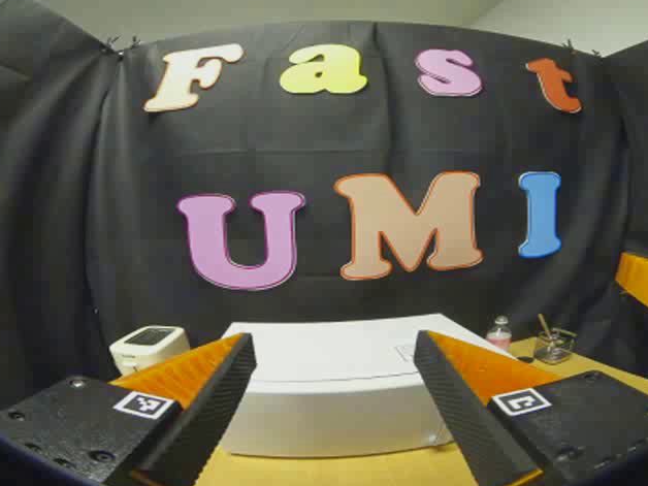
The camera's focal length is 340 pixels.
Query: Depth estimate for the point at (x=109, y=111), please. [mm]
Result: 636 millimeters.
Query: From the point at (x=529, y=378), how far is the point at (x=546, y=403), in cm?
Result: 3.2 centimeters.
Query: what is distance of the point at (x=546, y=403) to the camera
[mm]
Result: 65 millimeters.
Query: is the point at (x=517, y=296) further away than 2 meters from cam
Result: No.
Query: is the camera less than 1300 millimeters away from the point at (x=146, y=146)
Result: Yes.
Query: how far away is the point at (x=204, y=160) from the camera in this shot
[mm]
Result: 653 millimeters.
